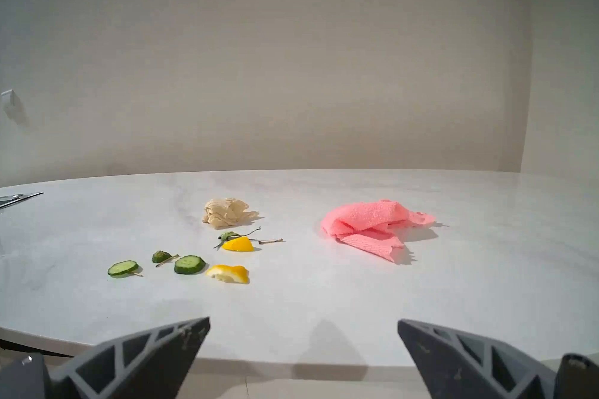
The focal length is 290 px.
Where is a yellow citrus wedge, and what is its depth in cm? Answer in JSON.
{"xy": [223, 273], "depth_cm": 24.5}
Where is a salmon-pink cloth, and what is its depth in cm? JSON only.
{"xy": [363, 225], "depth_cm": 33.0}
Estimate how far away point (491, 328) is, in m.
0.177
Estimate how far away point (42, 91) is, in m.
0.968
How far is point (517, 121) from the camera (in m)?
1.045
